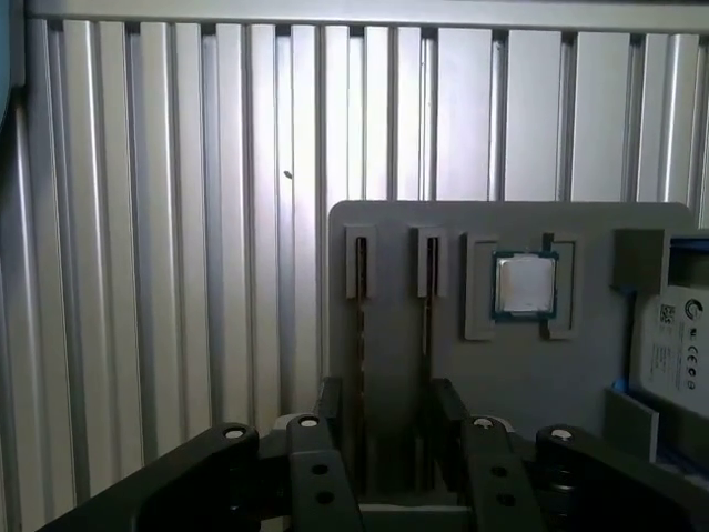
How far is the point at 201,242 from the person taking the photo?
0.24 meters

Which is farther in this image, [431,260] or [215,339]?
[215,339]

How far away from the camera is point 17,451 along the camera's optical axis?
0.25 meters

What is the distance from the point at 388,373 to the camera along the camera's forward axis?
0.24 meters

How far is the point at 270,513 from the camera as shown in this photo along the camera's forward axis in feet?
0.34

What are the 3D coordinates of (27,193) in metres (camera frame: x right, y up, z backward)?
(-0.178, 0.039, -0.236)

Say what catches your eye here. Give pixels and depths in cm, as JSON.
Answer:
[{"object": "hard drive", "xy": [670, 334], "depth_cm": 21.6}, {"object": "grey holder", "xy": [387, 233], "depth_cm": 23.6}, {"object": "ram", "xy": [362, 293], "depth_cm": 22.4}, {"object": "square silver chip", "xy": [520, 283], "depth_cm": 23.3}, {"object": "similar dark stick", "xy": [431, 293], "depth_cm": 23.0}, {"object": "ribbed metal counter", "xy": [166, 222], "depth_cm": 24.1}]

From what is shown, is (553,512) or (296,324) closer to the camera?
(553,512)

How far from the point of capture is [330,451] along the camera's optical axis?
0.10 metres

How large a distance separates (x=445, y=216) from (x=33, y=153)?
8.86 inches

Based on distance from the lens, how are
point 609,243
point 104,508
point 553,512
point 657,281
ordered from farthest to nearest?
point 609,243, point 657,281, point 553,512, point 104,508

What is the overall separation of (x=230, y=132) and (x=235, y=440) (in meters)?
0.18

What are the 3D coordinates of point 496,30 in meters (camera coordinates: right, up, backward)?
(0.078, 0.129, -0.240)

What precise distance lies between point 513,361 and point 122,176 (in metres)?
0.24

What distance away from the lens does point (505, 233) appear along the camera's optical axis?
0.24m

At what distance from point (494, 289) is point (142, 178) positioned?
20.0 centimetres

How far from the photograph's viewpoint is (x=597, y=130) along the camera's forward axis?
0.25 m

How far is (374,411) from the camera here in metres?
0.25
